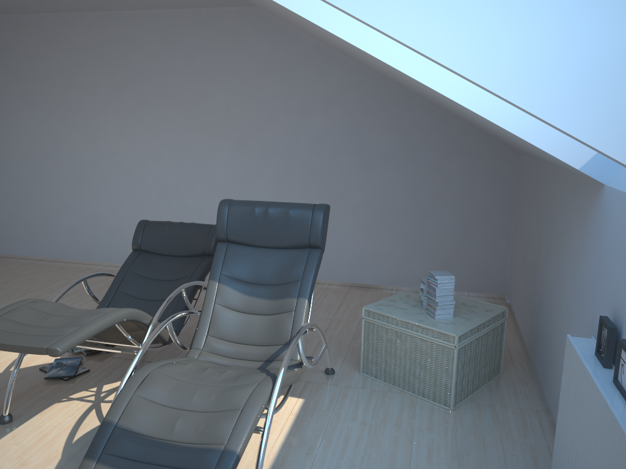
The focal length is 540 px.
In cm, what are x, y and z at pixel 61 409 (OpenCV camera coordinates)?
(-156, 109, 336)

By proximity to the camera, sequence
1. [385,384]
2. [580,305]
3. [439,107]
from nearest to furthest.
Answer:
[580,305] → [385,384] → [439,107]

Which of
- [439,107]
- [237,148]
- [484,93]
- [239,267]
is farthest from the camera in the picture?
[237,148]

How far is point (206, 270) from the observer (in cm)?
413

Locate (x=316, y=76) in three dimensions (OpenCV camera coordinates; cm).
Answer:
(3, -165, 563)

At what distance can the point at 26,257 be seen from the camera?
6.90 m

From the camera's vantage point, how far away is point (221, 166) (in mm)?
6058

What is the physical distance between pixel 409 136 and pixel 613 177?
3134mm

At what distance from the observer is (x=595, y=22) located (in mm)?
1235

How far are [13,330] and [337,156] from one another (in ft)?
12.1

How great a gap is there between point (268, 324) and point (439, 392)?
1.18m

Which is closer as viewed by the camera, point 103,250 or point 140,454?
point 140,454

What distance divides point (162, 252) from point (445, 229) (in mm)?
2894

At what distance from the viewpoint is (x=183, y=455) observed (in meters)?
2.24

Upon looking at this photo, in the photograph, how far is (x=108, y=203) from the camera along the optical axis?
21.3 feet

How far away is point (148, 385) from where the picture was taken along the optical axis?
2.57 meters

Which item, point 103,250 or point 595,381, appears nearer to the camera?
point 595,381

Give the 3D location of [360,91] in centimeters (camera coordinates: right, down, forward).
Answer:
(49, -147, 556)

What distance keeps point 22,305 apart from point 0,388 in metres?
0.88

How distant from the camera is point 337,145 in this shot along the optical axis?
18.8 ft

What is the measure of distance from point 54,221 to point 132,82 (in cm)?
203

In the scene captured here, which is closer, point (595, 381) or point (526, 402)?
point (595, 381)

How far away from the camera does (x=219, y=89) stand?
19.3ft
